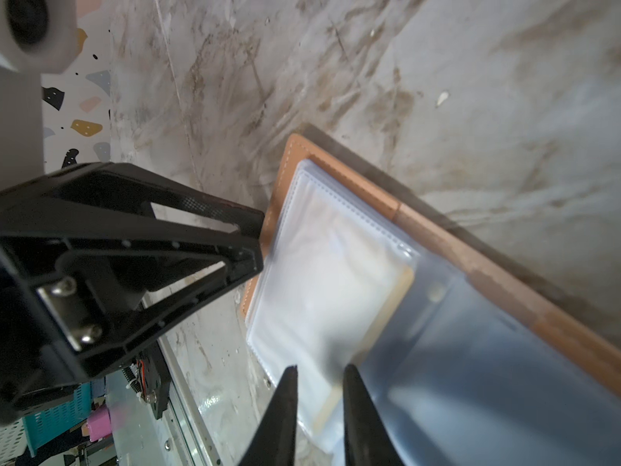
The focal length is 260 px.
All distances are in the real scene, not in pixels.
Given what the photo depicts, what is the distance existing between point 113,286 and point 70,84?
20.55 inches

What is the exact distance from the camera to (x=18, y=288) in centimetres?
8.2

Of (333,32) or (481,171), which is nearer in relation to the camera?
(481,171)

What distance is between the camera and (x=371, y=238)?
0.089 m

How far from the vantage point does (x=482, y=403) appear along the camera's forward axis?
2.74 inches

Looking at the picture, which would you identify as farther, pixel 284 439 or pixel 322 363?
pixel 322 363

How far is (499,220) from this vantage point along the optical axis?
0.068 meters

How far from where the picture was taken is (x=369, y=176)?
96 mm

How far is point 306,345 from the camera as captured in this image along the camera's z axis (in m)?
0.115

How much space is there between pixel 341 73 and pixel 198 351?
227 millimetres

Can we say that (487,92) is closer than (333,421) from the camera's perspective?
Yes

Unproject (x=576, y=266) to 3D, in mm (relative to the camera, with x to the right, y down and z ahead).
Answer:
(62, 7, 58)

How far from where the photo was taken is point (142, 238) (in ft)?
0.297

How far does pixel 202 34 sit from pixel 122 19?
24.9 cm

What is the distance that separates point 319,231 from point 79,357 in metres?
0.094

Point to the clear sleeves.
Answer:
(328, 262)

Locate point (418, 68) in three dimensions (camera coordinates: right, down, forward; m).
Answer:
(0.034, -0.049, 0.081)

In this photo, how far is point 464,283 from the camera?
7.2 cm
